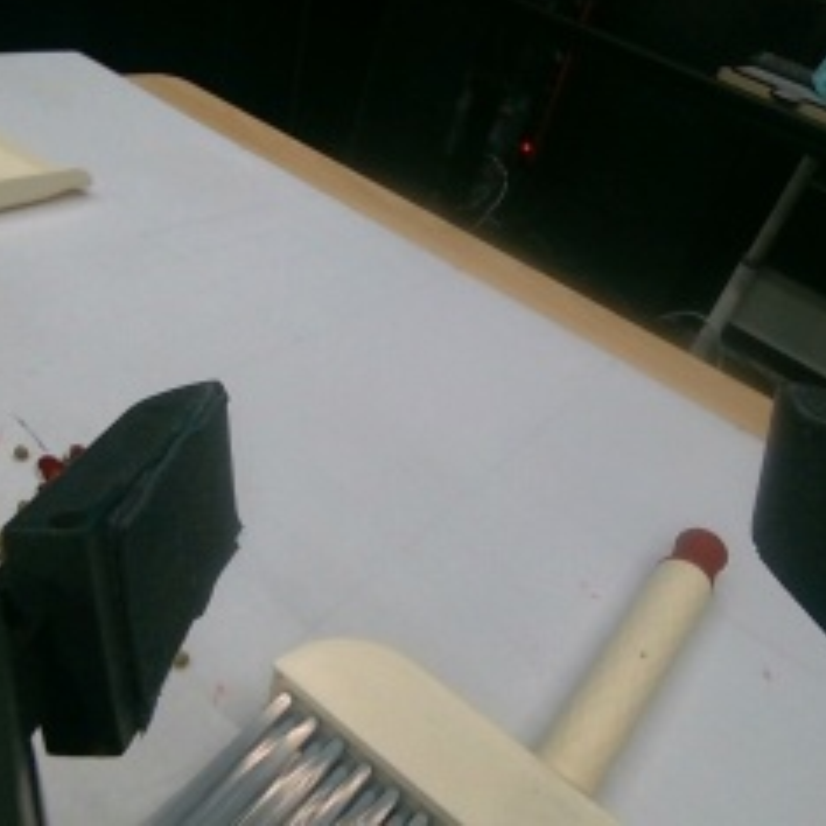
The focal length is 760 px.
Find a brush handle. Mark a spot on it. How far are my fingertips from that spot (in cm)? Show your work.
Where the fingertips would meet: pixel (496, 450), depth ≈ 11.2 cm
Brush handle: pixel (593, 726), depth ≈ 23.4 cm
Ahead = object depth - fingertip depth = 23.4 - 11.2 = 12.2 cm
Right of the fingertips ≈ 4.0 cm
Down from the fingertips ≈ 9.2 cm
Distance = √(ahead² + right² + down²) = √(12.2² + 4.0² + 9.2²) = 15.8 cm
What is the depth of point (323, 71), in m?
1.508
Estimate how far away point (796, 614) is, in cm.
32.1
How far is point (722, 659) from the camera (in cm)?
28.9
